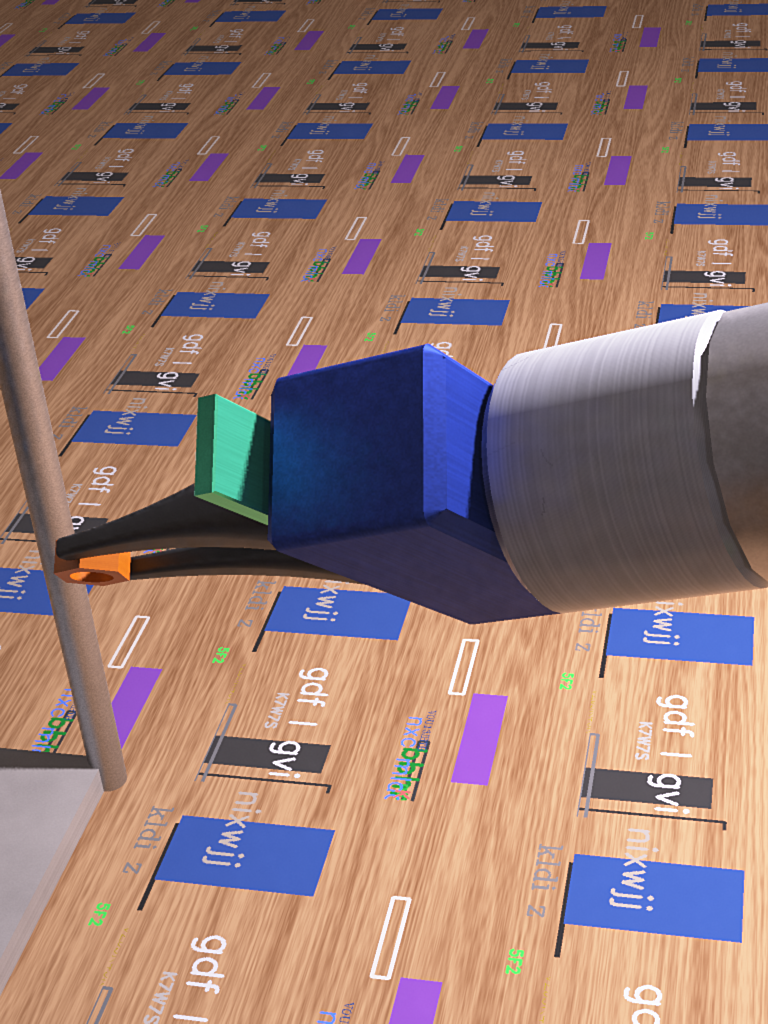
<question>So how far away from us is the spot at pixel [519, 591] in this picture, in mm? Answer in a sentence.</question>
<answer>The image puts the spot at pixel [519, 591] at a depth of 415 mm.</answer>
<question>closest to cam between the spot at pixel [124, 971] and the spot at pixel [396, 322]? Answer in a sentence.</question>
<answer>Of the spot at pixel [124, 971] and the spot at pixel [396, 322], the lower depth value goes to the spot at pixel [124, 971].</answer>
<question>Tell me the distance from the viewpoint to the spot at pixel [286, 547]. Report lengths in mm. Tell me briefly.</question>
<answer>The depth of the spot at pixel [286, 547] is 376 mm.</answer>
